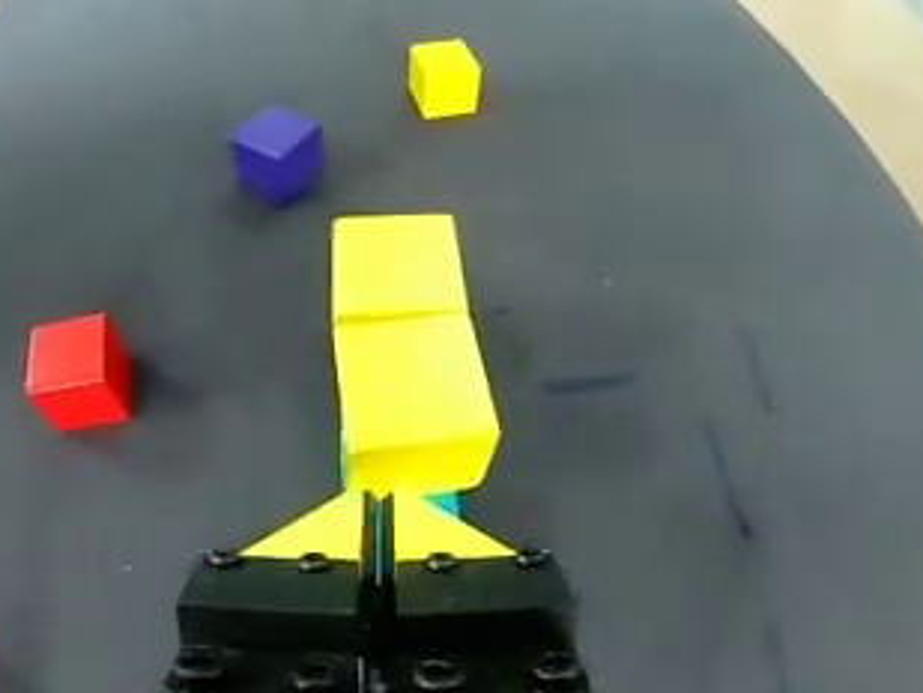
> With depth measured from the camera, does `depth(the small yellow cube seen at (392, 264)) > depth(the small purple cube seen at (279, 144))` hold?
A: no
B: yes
A
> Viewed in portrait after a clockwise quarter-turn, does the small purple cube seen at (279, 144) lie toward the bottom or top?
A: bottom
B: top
B
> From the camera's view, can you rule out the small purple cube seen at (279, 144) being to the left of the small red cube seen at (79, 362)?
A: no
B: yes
B
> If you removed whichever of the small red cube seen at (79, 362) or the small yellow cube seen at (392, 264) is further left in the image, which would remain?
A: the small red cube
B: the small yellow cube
B
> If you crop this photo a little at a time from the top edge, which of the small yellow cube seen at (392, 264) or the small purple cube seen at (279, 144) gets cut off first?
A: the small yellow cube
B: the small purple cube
B
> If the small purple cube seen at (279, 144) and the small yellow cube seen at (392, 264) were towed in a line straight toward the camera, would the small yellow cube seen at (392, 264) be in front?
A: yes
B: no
A
